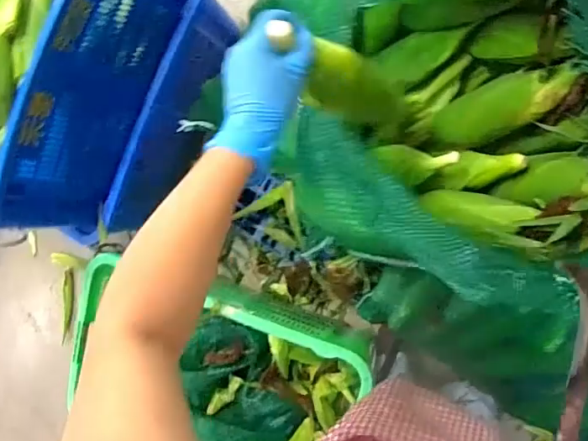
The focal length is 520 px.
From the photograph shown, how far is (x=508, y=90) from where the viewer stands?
641 mm

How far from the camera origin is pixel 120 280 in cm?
35.7

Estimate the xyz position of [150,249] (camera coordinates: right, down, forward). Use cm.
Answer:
(-10.7, 2.2, 37.1)

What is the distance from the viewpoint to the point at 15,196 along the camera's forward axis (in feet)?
2.85

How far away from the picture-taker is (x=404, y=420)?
0.72 m

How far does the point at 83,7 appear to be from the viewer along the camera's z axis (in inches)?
32.61

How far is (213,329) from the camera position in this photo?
112.6 cm

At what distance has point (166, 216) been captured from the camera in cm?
39.3

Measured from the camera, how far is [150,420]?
0.27 meters

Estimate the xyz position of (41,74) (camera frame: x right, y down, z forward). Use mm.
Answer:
(-460, -244, 814)

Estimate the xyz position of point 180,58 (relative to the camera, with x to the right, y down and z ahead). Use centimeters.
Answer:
(-26.6, -35.2, 110.3)

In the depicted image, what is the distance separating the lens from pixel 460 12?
2.185 feet
